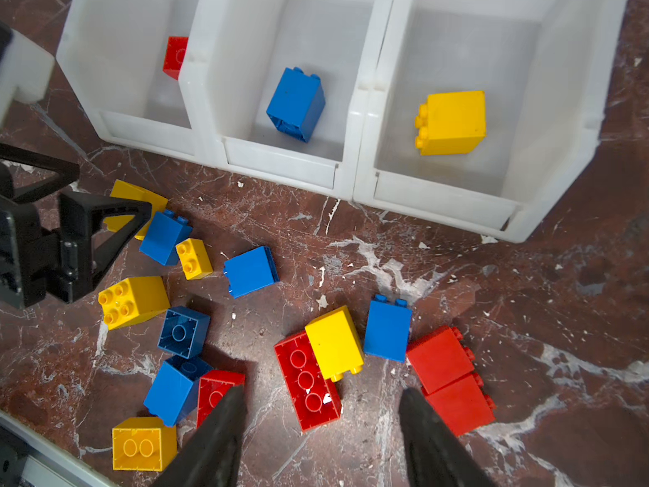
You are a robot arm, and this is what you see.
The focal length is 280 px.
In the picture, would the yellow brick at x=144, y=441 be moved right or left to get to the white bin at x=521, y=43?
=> right
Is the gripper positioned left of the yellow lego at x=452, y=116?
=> yes
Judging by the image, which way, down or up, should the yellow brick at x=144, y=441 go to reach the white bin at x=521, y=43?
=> up
